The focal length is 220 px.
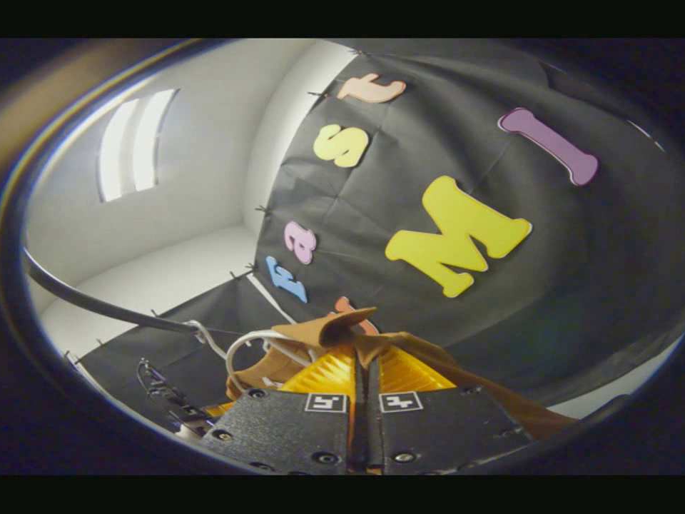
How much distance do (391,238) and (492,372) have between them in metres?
0.749

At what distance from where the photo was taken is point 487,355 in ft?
1.903

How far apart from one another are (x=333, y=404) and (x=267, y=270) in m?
1.240

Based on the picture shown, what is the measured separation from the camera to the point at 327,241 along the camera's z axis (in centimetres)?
80.8

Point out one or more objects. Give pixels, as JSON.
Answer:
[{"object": "rail", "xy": [98, 303]}]

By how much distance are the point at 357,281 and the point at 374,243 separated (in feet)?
0.673

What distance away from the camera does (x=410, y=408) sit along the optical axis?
0.180ft

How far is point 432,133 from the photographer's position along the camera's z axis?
0.398 metres

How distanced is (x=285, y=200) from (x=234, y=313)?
82.2 centimetres

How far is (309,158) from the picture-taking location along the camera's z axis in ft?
2.288

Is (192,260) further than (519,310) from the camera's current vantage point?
Yes

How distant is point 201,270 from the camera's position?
1658 millimetres

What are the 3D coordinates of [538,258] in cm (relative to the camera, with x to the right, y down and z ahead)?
(46.5, -1.2, 34.7)

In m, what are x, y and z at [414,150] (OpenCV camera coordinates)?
(0.170, -0.308, 0.455)

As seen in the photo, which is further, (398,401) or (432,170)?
(432,170)

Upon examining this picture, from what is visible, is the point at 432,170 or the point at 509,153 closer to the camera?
the point at 509,153

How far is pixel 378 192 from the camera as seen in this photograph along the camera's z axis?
23.01 inches

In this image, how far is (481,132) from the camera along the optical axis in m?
0.313
